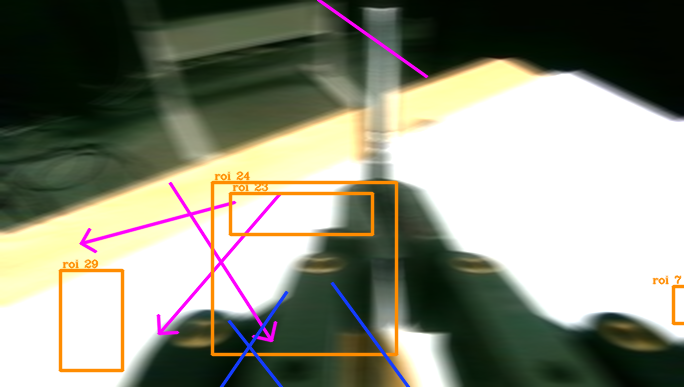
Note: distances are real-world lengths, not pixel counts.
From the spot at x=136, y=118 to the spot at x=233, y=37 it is 0.564 m.
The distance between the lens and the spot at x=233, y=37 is 1.475 m.
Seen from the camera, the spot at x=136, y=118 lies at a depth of 1.549 m.
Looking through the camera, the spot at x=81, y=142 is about 1.429 m away.
